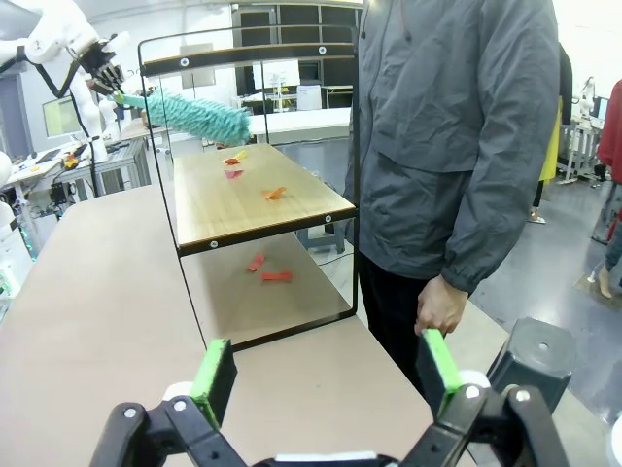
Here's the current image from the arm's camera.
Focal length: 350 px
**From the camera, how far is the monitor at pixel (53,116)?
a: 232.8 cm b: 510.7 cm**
a

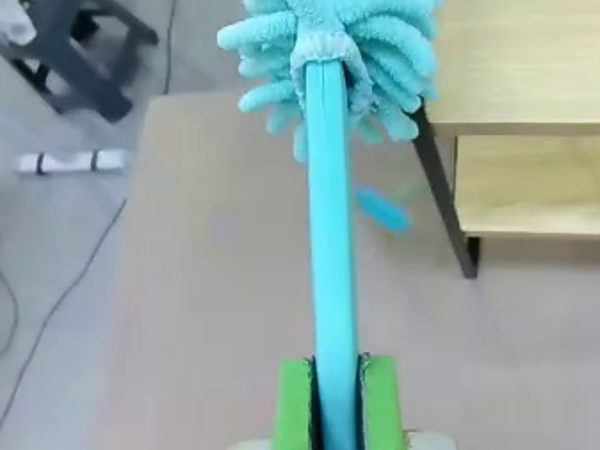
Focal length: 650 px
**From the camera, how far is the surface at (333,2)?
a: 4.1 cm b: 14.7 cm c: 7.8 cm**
b

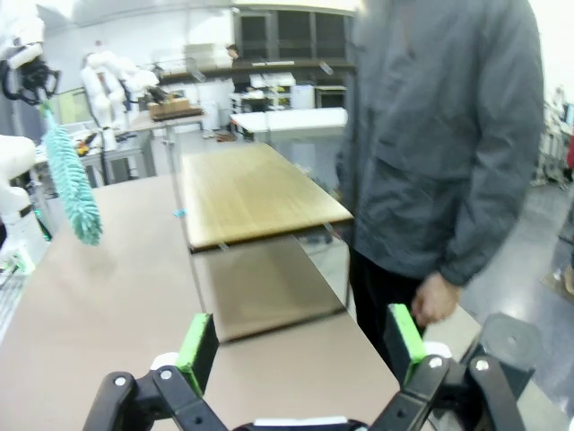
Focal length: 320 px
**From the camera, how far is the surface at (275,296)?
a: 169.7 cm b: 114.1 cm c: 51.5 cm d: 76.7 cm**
c

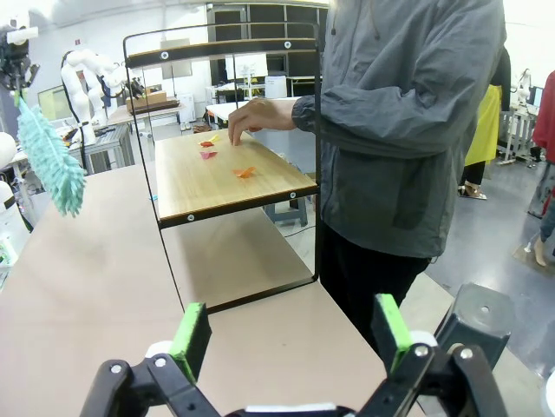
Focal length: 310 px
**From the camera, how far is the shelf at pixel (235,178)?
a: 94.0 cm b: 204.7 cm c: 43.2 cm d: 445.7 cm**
c

